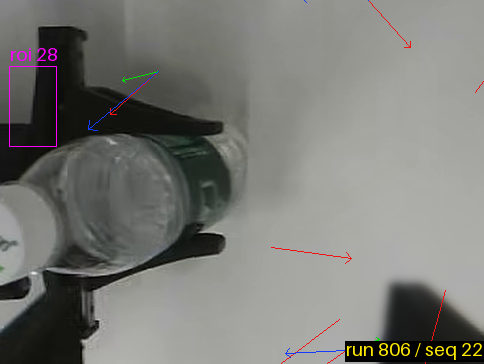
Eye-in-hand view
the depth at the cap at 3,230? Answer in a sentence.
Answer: I'd estimate 22.3 cm.
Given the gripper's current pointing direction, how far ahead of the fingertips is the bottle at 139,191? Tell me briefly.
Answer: 16.3 cm from the fingertips.
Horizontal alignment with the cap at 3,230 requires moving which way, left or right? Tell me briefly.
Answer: Should be left.
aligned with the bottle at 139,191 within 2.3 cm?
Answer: nope
